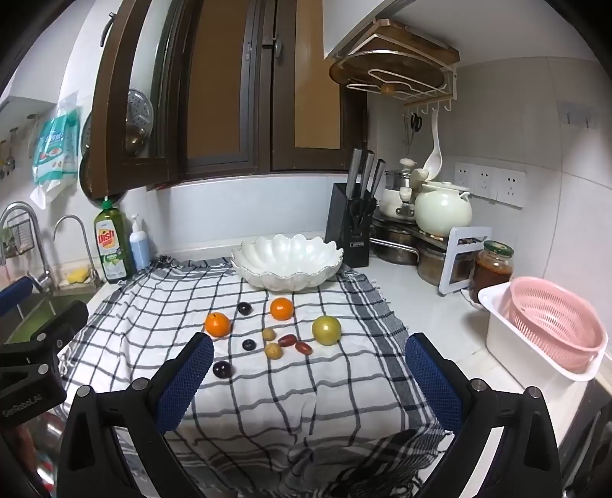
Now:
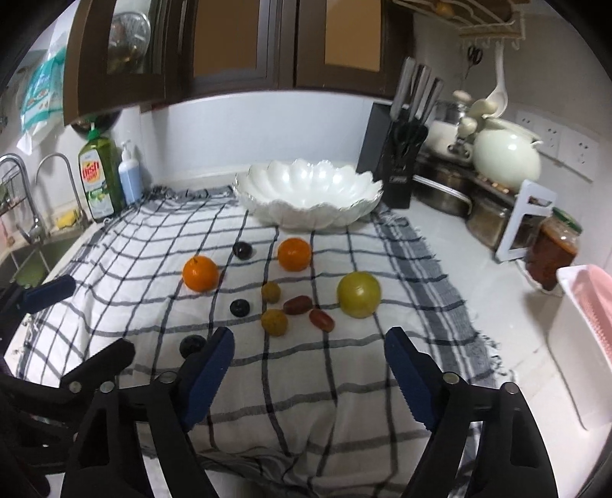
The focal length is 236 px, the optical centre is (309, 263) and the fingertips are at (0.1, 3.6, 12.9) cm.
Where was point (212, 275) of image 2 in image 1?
[227, 325]
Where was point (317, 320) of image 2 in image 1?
[300, 348]
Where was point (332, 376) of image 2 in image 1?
[312, 379]
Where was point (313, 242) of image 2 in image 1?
[294, 299]
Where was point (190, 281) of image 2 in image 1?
[211, 330]
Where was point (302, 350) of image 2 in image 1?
[293, 366]
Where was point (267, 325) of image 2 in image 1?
[268, 353]
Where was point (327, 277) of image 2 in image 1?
[306, 322]
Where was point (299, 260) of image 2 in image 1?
[285, 312]
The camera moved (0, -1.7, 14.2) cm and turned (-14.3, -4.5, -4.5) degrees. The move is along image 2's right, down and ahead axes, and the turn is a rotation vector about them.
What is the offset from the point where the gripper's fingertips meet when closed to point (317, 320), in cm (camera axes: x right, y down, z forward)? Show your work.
In image 1: (300, 348)
Lens distortion: too large to triangulate
Estimated depth ≈ 23.8 cm
Right of the camera = (x − centre x) × depth ÷ focal length = (317 − 309) × 23.8 ÷ 236 = 0.8 cm
Down from the camera = (y − centre y) × depth ÷ focal length = (320 − 263) × 23.8 ÷ 236 = 5.7 cm
From the fingertips = (right, down, depth) − fingertips = (0.8, 5.7, 23.8) − (0.1, 3.6, 12.9) = (0.7, 2.1, 10.9) cm
Between the fingers? no
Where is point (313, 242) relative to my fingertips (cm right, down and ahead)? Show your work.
In image 1: (294, 299)
Lens distortion: small
Corrected for the turn = (294, 299) rotated by (14.3, 4.5, 4.5) degrees = (312, 239)
Parallax in y = 239 − 242 = -3 px, too small to triangulate
Estimated depth ≈ 37.0 cm
Right of the camera = (x − centre x) × depth ÷ focal length = (313 − 309) × 37.0 ÷ 236 = 0.6 cm
Down from the camera = (y − centre y) × depth ÷ focal length = (242 − 263) × 37.0 ÷ 236 = -3.3 cm
From the fingertips = (right, down, depth) − fingertips = (0.6, -3.3, 37.0) − (0.1, 3.6, 12.9) = (0.5, -6.9, 24.1) cm
Between the fingers? no
